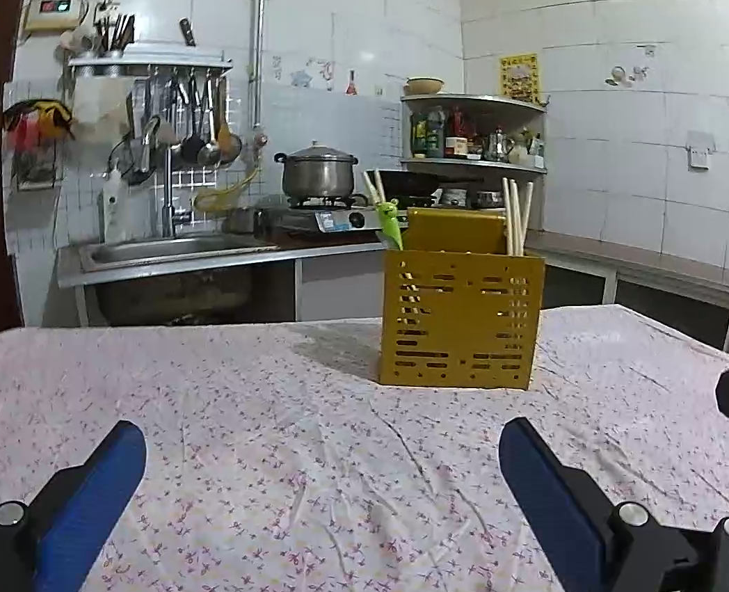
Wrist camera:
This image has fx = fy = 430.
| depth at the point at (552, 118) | 1938 millimetres. |
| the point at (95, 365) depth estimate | 394 millimetres. |
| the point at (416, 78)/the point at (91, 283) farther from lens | The point at (416, 78). |
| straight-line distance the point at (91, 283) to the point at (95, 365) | 519 millimetres. |
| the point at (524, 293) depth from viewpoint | 385 millimetres. |
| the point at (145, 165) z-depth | 1041 millimetres. |
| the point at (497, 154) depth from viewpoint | 1945 millimetres. |
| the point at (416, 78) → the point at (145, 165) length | 1457 millimetres. |
